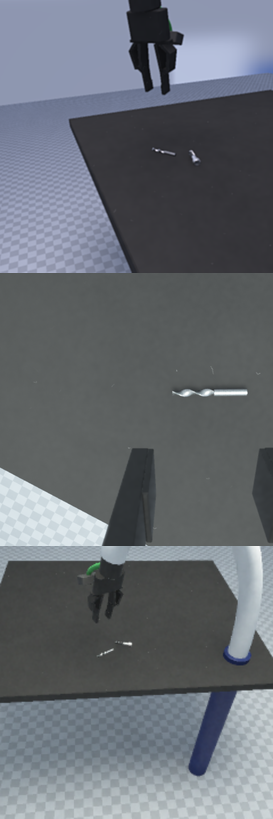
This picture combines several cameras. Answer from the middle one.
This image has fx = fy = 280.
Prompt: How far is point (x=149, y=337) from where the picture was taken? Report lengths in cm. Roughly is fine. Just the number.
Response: 23

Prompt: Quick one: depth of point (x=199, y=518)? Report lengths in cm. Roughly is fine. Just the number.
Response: 27

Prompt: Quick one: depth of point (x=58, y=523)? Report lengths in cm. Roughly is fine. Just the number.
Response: 122

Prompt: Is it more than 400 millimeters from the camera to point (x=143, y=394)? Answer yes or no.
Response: No

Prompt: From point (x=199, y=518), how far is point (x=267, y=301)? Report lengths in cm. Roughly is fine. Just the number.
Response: 21

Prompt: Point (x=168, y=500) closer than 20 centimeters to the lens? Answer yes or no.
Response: No

